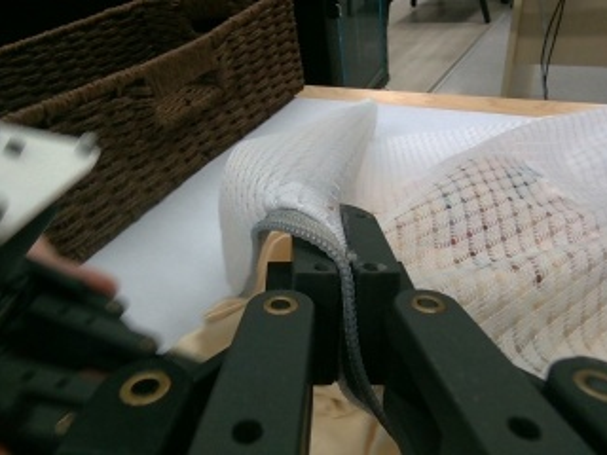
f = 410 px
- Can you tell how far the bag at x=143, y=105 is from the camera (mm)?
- I'd say 333 mm.
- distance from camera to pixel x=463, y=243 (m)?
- It's 0.192 m away.
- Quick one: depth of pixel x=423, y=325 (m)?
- 0.066 m or so.
